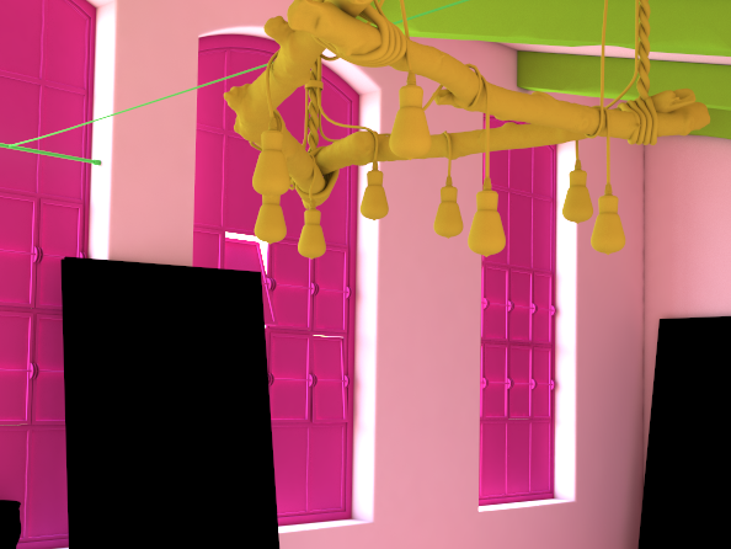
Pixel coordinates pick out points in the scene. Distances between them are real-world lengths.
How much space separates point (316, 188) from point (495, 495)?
473 cm

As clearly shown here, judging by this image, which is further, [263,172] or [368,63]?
[263,172]

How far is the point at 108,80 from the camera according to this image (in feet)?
18.9

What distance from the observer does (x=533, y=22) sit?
6020 mm

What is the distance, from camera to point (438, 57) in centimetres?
279

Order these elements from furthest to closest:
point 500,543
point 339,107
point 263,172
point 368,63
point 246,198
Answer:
point 500,543, point 339,107, point 246,198, point 263,172, point 368,63

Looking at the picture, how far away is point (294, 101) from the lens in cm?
696

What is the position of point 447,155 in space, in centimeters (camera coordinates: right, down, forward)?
(28, -41, 382)

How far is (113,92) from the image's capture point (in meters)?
5.72

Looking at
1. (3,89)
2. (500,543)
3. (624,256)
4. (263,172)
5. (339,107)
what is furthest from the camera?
(624,256)

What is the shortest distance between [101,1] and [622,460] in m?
5.71

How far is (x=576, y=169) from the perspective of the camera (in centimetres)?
371

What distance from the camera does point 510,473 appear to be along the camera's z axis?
838 centimetres

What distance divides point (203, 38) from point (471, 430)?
328 cm

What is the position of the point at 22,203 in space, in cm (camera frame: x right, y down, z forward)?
(-175, -36, 553)

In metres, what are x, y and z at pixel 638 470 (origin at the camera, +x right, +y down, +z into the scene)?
(2.31, 1.67, 9.32)

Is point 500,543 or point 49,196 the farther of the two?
point 500,543

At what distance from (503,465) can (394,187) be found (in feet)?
8.04

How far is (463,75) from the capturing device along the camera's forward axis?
9.57ft

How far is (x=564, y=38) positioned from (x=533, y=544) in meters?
4.01

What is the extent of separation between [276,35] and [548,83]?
569 cm

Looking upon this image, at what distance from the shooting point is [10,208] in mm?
5472

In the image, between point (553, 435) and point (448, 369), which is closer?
point (448, 369)
